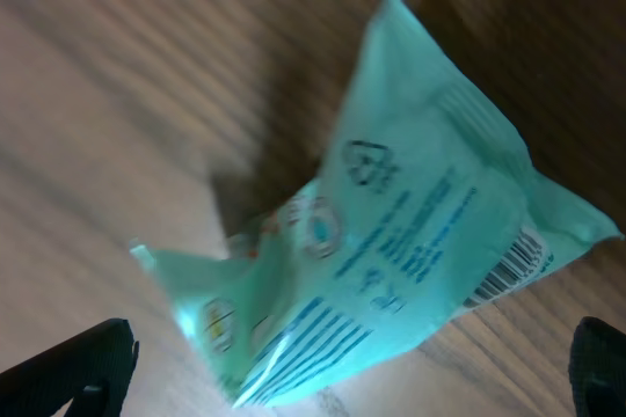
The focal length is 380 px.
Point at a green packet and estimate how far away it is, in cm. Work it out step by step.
Location: (428, 224)
Endpoints: (222, 387), (504, 116)
Span in pixels = √((504 - 222)² + (387 - 116)²) = 391 px
True span ≈ 9.3 cm
Depth = focal length × true span / span in pixels = 380 × 9.3 / 391 = 9.0 cm
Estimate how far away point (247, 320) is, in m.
0.093
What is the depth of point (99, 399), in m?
0.082
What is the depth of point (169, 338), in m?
0.161
